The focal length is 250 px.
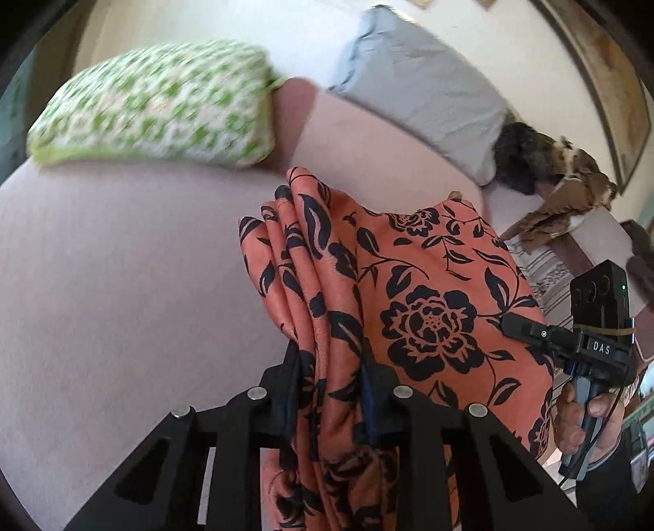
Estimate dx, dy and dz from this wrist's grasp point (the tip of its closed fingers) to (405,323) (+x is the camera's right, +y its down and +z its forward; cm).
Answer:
(5.1, -0.6, 2.1)

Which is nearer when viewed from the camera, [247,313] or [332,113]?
[247,313]

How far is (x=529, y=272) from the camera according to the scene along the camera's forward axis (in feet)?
1.762

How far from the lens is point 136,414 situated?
0.418 feet

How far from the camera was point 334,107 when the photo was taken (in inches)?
16.69

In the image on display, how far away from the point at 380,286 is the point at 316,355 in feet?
0.267

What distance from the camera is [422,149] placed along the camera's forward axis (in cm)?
48.6

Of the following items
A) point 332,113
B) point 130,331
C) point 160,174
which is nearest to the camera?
point 130,331

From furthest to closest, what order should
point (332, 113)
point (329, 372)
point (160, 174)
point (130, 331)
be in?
point (332, 113)
point (160, 174)
point (130, 331)
point (329, 372)

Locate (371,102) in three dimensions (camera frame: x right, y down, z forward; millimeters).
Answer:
(108, -409, 474)

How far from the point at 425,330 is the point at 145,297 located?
0.771 ft

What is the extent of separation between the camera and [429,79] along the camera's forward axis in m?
0.424

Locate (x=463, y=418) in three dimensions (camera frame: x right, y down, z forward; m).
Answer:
(0.045, 0.045, 0.062)

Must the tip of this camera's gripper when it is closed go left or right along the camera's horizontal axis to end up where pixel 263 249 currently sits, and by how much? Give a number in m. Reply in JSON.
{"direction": "left", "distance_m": 0.031}

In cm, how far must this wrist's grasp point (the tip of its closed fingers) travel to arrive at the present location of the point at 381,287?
5.6

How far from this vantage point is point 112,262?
0.189m

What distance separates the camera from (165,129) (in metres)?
0.263

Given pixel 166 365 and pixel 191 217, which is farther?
pixel 191 217

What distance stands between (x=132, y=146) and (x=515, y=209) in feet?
3.164

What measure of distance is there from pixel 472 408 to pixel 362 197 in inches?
19.70

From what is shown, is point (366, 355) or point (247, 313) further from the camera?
point (247, 313)

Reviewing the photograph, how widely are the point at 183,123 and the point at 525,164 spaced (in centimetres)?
88.3

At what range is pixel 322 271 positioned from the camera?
0.105 m

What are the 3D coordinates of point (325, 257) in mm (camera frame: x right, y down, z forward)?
(0, -9, 106)

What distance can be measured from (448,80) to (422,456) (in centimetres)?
70.8

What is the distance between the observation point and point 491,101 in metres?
0.430

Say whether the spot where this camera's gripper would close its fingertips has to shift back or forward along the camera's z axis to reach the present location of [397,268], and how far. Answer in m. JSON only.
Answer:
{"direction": "forward", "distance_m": 0.041}
